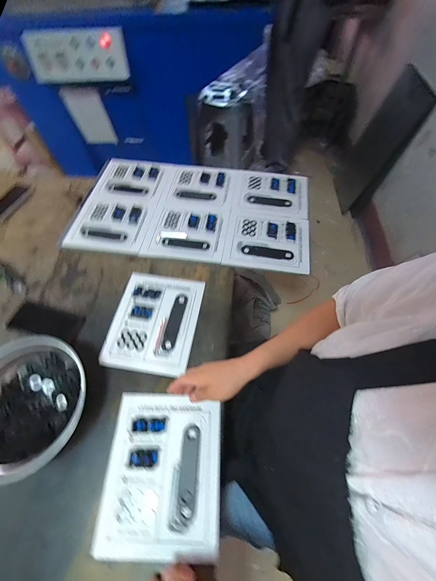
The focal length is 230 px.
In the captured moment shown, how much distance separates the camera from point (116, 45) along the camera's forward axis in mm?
1056

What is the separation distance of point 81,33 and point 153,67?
322 mm

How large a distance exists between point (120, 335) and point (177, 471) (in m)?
0.28

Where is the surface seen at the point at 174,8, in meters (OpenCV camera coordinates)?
(-0.196, -1.272, 1.054)

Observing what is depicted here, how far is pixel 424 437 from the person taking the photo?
166mm

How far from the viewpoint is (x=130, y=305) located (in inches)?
21.76

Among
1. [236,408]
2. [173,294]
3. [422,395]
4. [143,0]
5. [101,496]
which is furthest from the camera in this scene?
[143,0]

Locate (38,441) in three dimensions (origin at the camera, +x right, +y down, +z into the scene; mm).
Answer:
(-322, 270, 418)

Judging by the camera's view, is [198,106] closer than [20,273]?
No

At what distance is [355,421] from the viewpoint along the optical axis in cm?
21.5

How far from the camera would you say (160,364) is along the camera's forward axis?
1.599 feet

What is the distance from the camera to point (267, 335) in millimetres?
1238

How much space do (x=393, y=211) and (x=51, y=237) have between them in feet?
4.96

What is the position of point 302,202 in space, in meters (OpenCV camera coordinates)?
(0.260, -0.269, 0.715)

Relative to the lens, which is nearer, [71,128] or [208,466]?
[208,466]

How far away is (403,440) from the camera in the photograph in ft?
0.58

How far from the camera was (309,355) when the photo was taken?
0.987 feet

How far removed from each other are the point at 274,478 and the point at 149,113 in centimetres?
178.0

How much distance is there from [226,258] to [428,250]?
1.10 meters

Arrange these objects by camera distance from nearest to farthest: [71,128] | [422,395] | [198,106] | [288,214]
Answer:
1. [422,395]
2. [288,214]
3. [71,128]
4. [198,106]

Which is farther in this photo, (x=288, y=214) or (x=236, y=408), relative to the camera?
(x=288, y=214)

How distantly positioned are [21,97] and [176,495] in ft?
6.50

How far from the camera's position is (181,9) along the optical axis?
1042 millimetres
